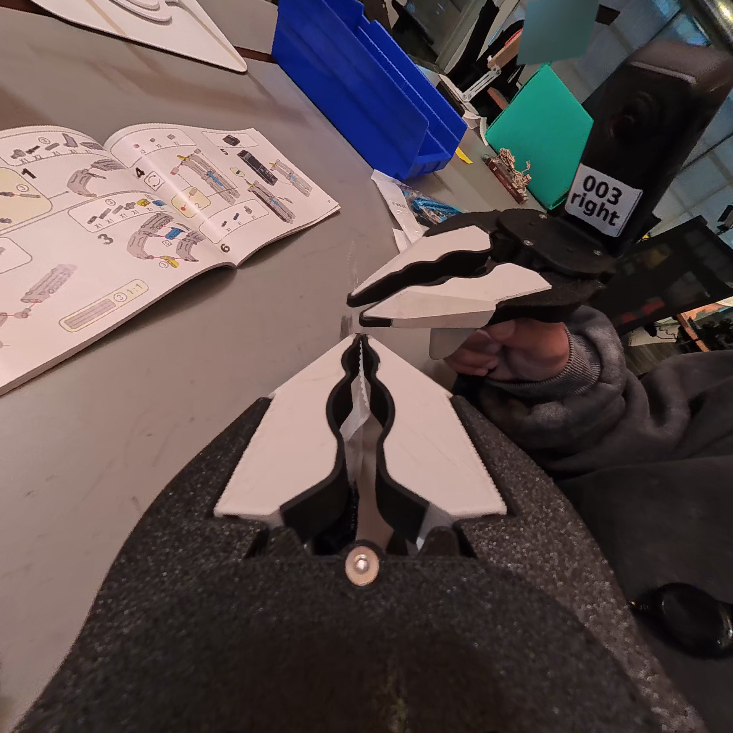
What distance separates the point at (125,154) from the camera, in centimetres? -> Approximately 23.3 centimetres.
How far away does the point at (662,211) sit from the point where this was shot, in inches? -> About 193.7 inches from the camera.
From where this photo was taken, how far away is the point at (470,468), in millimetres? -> The point at (470,468) sits about 73 millimetres away.
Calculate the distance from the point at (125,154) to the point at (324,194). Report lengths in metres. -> About 0.195 metres apart.
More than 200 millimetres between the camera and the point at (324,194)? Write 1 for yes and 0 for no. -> 1
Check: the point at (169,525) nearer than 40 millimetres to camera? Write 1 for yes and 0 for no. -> 0
